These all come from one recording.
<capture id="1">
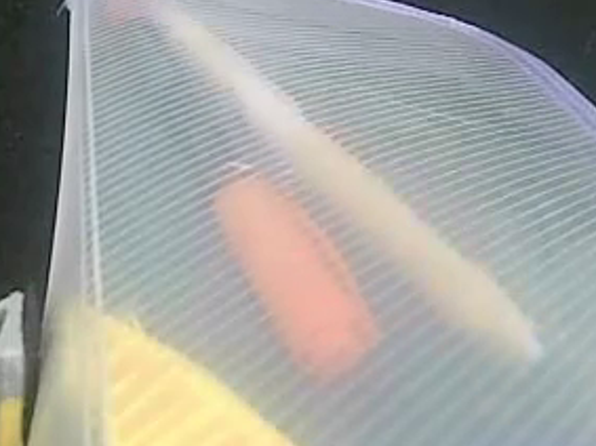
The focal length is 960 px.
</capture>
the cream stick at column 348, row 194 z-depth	25.4 centimetres
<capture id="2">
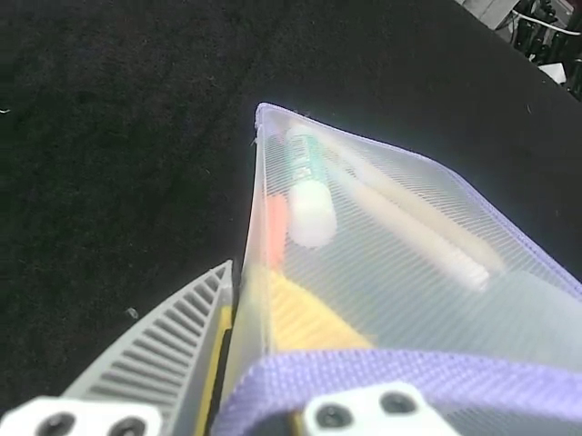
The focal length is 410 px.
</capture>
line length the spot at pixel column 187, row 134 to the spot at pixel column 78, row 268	9.4 centimetres
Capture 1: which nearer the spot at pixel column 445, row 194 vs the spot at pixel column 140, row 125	the spot at pixel column 140, row 125
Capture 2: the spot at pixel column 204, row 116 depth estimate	24.6 centimetres
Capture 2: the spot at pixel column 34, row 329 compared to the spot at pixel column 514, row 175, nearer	the spot at pixel column 34, row 329
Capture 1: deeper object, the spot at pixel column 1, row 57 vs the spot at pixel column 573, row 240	the spot at pixel column 573, row 240
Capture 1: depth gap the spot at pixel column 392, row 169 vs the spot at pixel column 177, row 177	4.0 centimetres
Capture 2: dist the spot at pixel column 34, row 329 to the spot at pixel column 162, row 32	17.9 centimetres
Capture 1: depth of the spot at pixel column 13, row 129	23.7 centimetres
